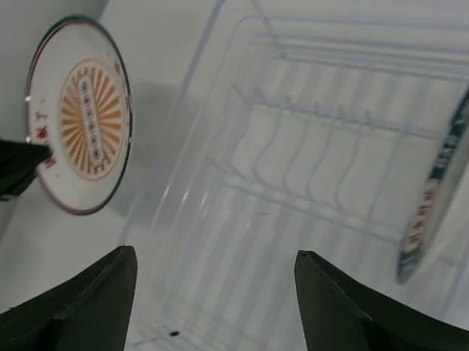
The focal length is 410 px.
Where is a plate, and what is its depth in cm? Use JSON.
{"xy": [77, 97], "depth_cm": 42.4}
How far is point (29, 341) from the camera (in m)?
0.070
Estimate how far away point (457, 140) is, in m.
0.330
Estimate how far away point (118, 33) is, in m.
0.704
